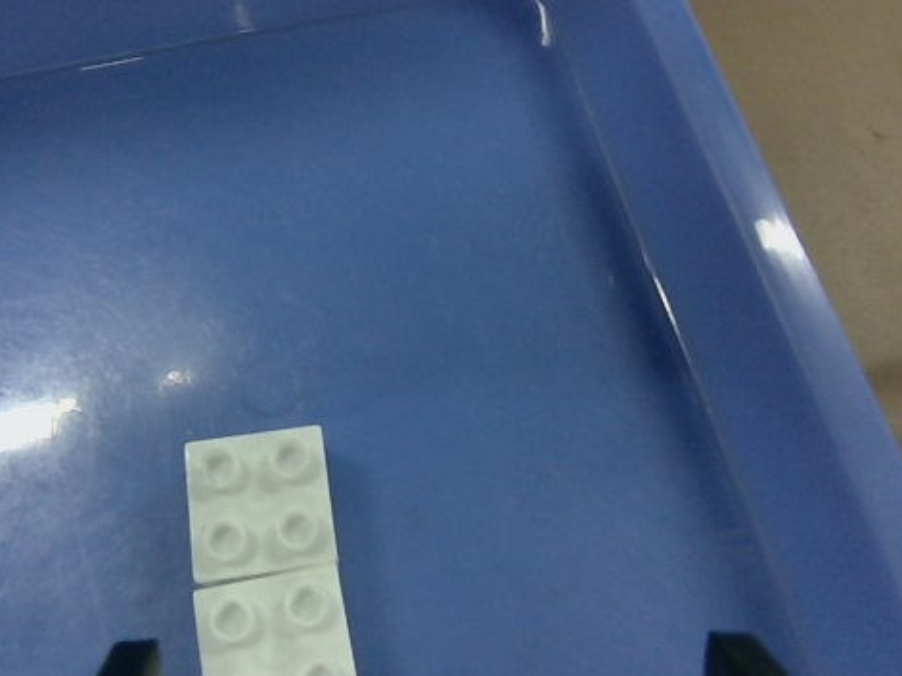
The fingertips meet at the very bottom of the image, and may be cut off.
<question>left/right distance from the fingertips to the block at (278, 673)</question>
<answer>30 mm left</answer>
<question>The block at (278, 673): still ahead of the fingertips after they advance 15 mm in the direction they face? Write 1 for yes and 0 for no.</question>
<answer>1</answer>
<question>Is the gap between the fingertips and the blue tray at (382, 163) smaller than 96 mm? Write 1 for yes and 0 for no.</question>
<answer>0</answer>
